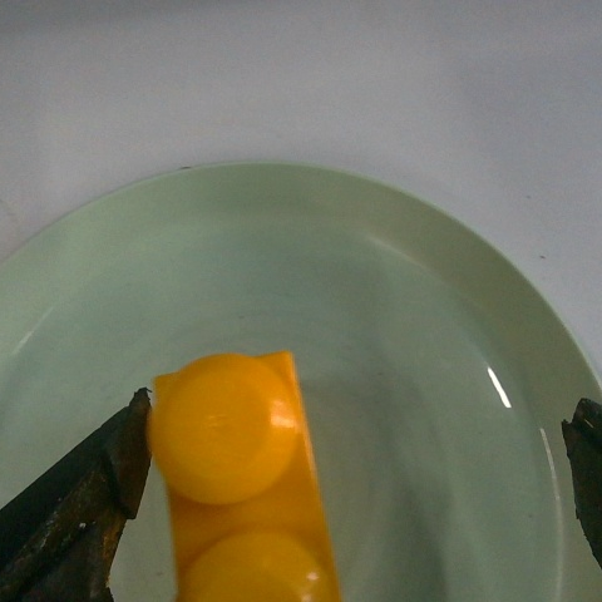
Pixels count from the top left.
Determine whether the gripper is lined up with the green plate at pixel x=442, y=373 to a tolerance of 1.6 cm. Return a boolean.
False

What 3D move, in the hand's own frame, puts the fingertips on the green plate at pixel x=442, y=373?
Right: 3.0 cm, then down: 2.0 cm, then forward: 4.4 cm

